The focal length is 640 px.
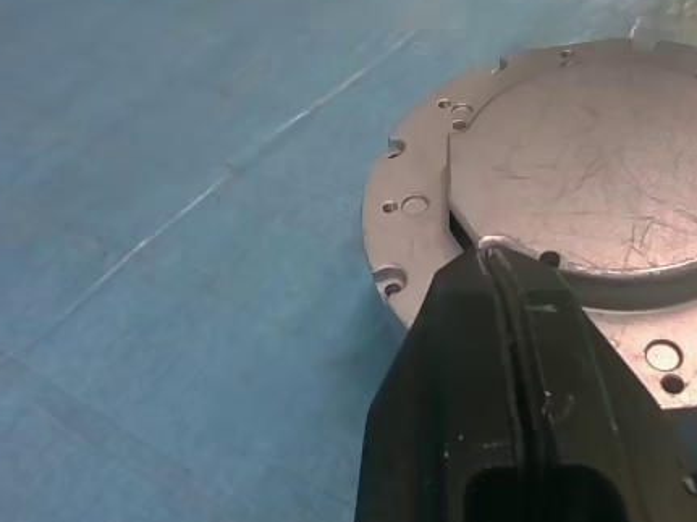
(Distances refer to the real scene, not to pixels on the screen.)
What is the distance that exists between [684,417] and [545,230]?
3.5cm

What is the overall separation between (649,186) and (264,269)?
0.10 m

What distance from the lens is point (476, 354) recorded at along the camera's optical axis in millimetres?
70

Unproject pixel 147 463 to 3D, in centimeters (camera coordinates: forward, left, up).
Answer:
(13.8, 4.1, -4.1)

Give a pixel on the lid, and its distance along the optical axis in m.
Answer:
(616, 162), 0.109 m

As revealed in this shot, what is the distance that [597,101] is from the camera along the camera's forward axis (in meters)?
0.12

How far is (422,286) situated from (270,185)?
0.09m

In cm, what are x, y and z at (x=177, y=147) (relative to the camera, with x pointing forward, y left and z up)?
(21.3, 5.6, 3.7)

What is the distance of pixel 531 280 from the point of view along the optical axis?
0.293 feet

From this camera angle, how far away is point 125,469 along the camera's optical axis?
5.46 inches

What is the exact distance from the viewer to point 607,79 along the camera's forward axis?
0.403ft

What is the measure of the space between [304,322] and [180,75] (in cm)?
13.6

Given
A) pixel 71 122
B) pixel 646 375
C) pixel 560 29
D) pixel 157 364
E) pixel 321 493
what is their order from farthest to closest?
pixel 71 122, pixel 560 29, pixel 157 364, pixel 321 493, pixel 646 375

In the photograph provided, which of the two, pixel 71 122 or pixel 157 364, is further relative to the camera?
pixel 71 122

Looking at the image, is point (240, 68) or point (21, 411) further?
point (240, 68)

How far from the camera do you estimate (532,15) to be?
22.1 cm

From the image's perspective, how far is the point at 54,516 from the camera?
0.14 metres

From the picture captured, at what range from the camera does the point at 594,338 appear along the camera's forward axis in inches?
2.85
